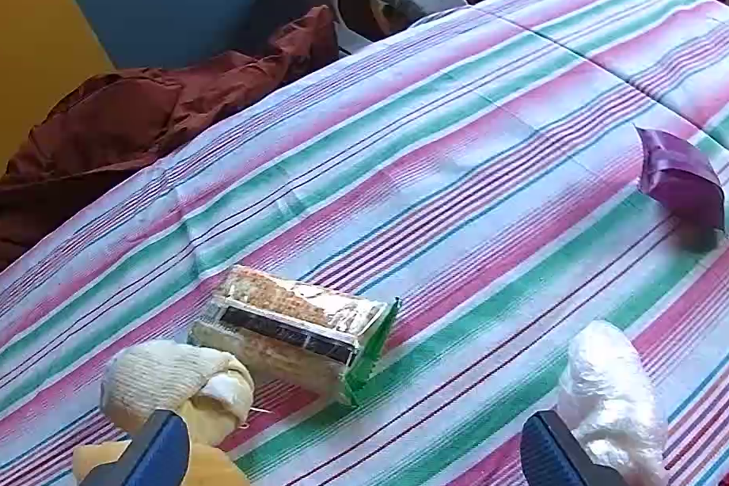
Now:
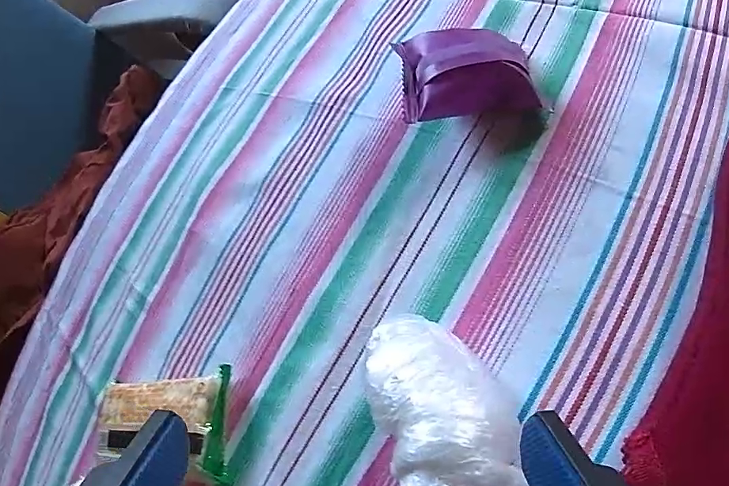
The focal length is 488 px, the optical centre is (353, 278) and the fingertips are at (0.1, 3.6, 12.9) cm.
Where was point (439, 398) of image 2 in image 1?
[637, 391]
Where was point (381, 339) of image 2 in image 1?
[597, 333]
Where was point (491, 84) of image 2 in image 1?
[698, 195]
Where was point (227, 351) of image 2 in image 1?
[393, 289]
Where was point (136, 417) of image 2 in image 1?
[274, 306]
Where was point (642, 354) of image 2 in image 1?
out of view
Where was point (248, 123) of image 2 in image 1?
[466, 115]
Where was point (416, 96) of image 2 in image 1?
[648, 175]
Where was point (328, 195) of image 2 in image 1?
[534, 209]
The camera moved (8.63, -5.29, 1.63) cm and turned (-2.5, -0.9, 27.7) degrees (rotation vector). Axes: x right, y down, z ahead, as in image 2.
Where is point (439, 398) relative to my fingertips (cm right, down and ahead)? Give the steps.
In image 1: (637, 391)
Lens distortion: too large to triangulate
Depth by eye ≈ 13.5 cm
Right of the camera = (x - centre x) * depth / focal length = (439 - 353) * 13.5 / 488 = 2.4 cm
Down from the camera = (y - centre y) * depth / focal length = (398 - 278) * 13.5 / 488 = 3.3 cm
Offset = (right, down, depth) - fingertips = (2.4, 3.3, 13.5) - (0.1, 3.6, 12.9) = (2.3, -0.3, 0.6) cm
If I closed now, would that point be between the fingertips? maybe
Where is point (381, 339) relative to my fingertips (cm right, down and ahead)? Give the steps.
In image 1: (597, 333)
Lens distortion: too large to triangulate
Depth by eye ≈ 15.6 cm
Right of the camera = (x - centre x) * depth / focal length = (381 - 353) * 15.6 / 488 = 0.9 cm
Down from the camera = (y - centre y) * depth / focal length = (339 - 278) * 15.6 / 488 = 1.9 cm
Offset = (right, down, depth) - fingertips = (0.9, 1.9, 15.6) - (0.1, 3.6, 12.9) = (0.8, -1.7, 2.7) cm
If I closed now, would that point be between the fingertips? no
